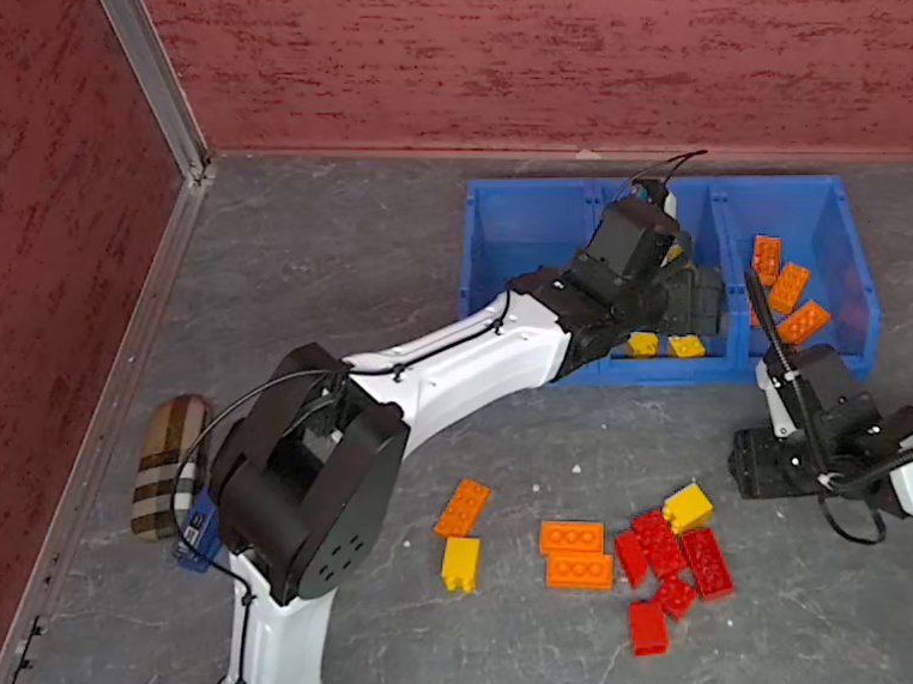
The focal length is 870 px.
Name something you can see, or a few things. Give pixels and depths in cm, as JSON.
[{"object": "red lego", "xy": [648, 631], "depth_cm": 82.5}, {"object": "orange lego stack", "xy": [575, 554], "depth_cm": 87.9}, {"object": "red lego cluster", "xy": [689, 564], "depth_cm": 86.3}, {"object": "yellow lego", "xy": [687, 509], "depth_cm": 89.1}]
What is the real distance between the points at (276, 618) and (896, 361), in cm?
76.1
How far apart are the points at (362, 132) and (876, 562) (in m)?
0.858
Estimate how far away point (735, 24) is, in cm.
108.4
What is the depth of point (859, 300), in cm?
96.6
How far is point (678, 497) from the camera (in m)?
0.898
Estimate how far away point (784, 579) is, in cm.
87.3
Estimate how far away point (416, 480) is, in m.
0.935
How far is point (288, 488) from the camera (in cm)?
52.0
